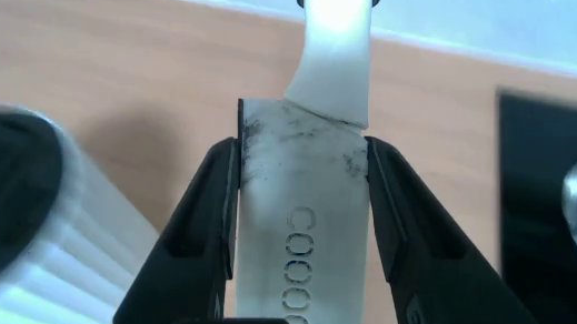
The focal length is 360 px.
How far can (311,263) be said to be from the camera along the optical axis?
0.12 meters

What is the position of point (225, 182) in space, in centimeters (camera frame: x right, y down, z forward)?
(-1.9, 0.6, 10.7)

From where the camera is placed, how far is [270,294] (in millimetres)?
124

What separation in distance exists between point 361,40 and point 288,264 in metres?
0.09

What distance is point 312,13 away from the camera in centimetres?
13.6

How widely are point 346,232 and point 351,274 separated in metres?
0.01

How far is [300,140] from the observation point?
12.7 centimetres

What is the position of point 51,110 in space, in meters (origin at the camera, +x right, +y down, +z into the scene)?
(-0.364, -0.079, 0.538)

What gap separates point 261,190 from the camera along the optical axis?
12.4cm

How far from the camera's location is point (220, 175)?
11.0cm

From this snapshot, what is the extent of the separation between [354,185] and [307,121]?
28 mm

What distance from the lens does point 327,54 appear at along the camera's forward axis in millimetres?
133

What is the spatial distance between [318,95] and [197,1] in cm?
60.1

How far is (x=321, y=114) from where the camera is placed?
12.9 cm

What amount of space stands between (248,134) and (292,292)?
0.06 metres

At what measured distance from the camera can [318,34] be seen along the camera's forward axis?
0.440ft

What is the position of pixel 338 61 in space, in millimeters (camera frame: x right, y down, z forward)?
(18, -37, 132)

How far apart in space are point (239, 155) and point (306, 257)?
0.04 m
